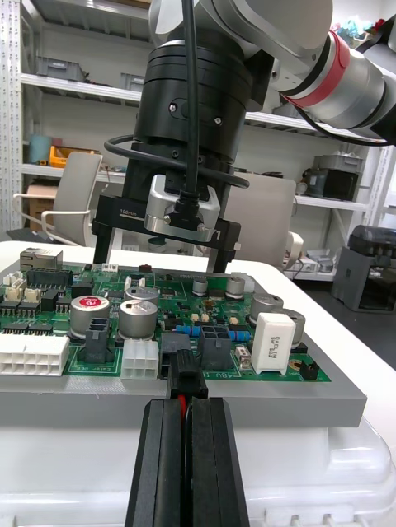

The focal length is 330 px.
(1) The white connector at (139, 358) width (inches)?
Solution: 0.6 inches or so.
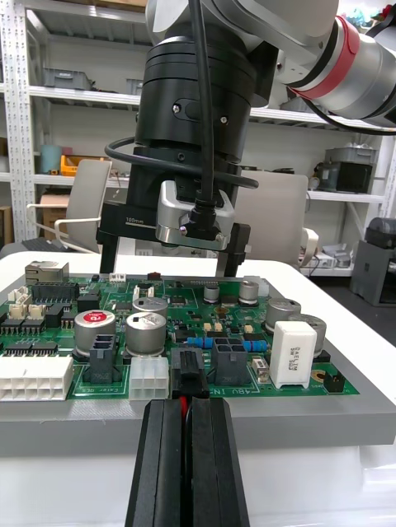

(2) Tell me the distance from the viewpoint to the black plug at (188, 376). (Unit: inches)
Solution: 4.4 inches.
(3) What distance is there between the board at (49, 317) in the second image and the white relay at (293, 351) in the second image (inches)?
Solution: 4.9 inches or so.
